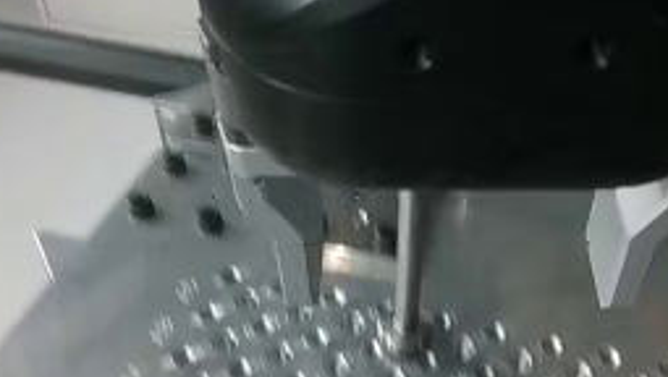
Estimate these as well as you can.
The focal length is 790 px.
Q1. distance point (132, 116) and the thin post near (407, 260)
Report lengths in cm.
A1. The real-world distance between point (132, 116) and the thin post near (407, 260) is approximately 144.9 cm.

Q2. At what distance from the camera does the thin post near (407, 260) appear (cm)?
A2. Relative to the camera, the thin post near (407, 260) sits at a depth of 25.0 cm.

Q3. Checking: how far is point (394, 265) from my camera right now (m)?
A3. Point (394, 265) lies at roughly 0.303 m from the camera.

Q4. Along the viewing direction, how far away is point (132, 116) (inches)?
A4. The estimated depth of point (132, 116) from the camera is 64.1 in.

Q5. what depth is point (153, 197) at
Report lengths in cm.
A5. From where the picture was taken, point (153, 197) is about 34.0 cm away.

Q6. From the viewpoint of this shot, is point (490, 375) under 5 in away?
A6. no

